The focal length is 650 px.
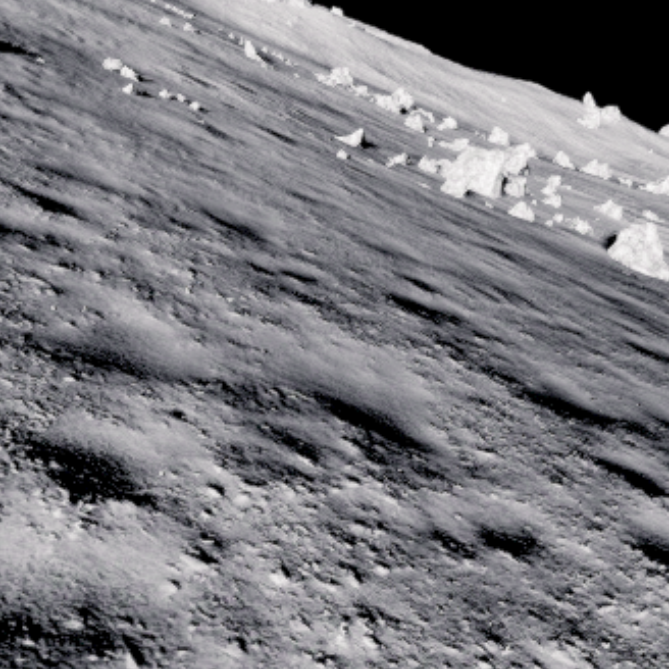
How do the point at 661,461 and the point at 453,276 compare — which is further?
the point at 453,276

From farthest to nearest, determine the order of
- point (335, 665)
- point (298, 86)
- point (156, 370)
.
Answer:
point (298, 86) > point (156, 370) > point (335, 665)

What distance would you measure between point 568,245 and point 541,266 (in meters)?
4.41

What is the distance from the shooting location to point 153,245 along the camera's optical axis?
6.57 m

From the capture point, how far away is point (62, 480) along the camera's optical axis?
3180 millimetres

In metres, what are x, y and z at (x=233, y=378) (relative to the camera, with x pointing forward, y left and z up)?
(4.60, 0.66, -0.32)

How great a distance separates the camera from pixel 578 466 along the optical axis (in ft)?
16.2

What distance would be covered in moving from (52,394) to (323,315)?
115 inches

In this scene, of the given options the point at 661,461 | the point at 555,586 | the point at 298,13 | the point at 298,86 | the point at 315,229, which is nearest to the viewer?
the point at 555,586

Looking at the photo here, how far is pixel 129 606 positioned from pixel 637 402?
6042 millimetres

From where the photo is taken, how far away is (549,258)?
14.0m

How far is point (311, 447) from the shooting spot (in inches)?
159

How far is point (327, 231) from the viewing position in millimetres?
9392

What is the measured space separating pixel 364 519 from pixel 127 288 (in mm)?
2923

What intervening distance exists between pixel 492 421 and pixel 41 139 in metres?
6.60

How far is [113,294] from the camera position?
5.27m

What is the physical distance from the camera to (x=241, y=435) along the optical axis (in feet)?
13.0

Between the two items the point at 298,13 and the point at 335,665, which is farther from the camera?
the point at 298,13

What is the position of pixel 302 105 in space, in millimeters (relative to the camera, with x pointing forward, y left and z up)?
(25347, 930, 8160)

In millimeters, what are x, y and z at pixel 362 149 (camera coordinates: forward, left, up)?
(19664, -932, 5201)

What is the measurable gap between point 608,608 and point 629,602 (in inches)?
8.0

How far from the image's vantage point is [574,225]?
782 inches

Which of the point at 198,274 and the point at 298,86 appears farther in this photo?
the point at 298,86
